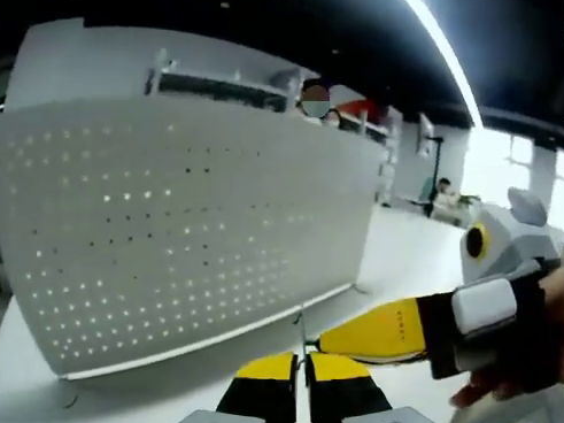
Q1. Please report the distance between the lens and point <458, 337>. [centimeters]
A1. ~7.7 cm

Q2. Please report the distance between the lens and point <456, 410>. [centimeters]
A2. ~20.0 cm

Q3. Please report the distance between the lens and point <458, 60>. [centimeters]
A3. ~221.2 cm

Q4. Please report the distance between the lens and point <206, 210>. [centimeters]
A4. ~31.5 cm

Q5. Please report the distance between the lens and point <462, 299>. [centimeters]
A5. ~8.1 cm

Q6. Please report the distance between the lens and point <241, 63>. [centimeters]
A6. ~278.3 cm

